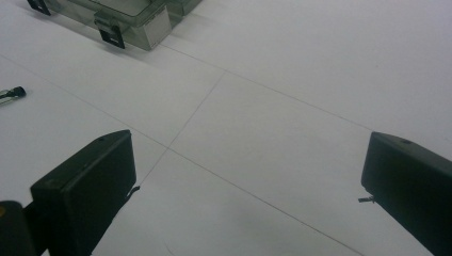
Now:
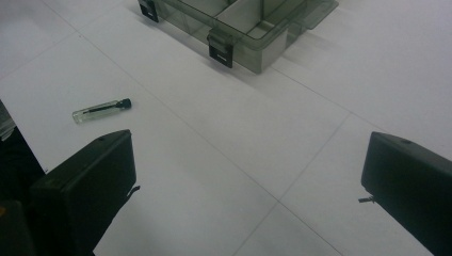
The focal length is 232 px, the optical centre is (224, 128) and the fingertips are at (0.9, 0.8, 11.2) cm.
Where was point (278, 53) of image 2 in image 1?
[165, 31]
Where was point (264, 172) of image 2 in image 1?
[155, 128]
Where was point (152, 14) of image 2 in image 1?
[42, 7]
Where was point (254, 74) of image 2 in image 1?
[145, 51]
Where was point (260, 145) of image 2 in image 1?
[151, 107]
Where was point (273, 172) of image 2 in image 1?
[163, 126]
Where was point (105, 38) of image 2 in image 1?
out of view
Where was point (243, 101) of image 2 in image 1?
[136, 75]
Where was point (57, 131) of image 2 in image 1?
out of view
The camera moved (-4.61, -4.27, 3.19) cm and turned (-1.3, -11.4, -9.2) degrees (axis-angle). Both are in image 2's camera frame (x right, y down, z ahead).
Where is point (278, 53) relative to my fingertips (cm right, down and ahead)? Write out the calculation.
In image 1: (165, 31)
Lens distortion: small
Corrected for the turn = (165, 31) rotated by (1.3, 11.4, 9.2) degrees = (228, 23)
Parallax in x = 228 − 278 = -50 px
Pixels from centre = 228 − 224 = 4 px
Depth = (focal length × move right − pixels from centre × move ahead) / parallax = (232 × (-4.61) − 4 × 3.19) / (-50) = (-1069.52 − 12.76) / (-50) = -1082.28 / (-50) = 21.6 cm
Right of the camera = (x − centre x) × depth / focal length = (278 − 224) × 21.6 / 232 = 5.0 cm
Down from the camera = (y − centre y) × depth / focal length = (53 − 128) × 21.6 / 232 = -7.0 cm
Offset = (right, down, depth) − fingertips = (5.0, -7.0, 21.6) − (0.9, 0.8, 11.2) = (4.1, -7.8, 10.4) cm
If I closed now, would that point be between the fingertips? no
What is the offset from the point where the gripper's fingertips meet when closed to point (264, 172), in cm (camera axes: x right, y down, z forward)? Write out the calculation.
In image 1: (155, 128)
Lens distortion: small
Corrected for the turn = (155, 128) rotated by (1.3, 11.4, 9.2) degrees = (204, 116)
Parallax in x = 204 − 264 = -60 px
Pixels from centre = 204 − 224 = -20 px
Depth = (focal length × move right − pixels from centre × move ahead) / parallax = (232 × (-4.61) − (-20) × 3.19) / (-60) = (-1069.52 − (-63.8)) / (-60) = -1005.72 / (-60) = 16.8 cm
Right of the camera = (x − centre x) × depth / focal length = (264 − 224) × 16.8 / 232 = 2.9 cm
Down from the camera = (y − centre y) × depth / focal length = (172 − 128) × 16.8 / 232 = 3.2 cm
Offset = (right, down, depth) − fingertips = (2.9, 3.2, 16.8) − (0.9, 0.8, 11.2) = (2.0, 2.4, 5.6) cm
If I closed now, would that point be between the fingertips? no
